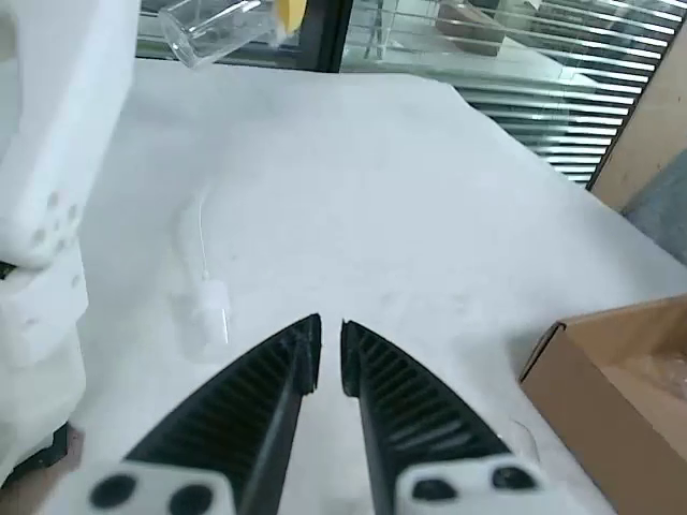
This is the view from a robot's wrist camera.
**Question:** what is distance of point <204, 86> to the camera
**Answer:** 52.9 cm

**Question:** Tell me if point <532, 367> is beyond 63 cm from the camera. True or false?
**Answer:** False

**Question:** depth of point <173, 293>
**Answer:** 28.6 cm

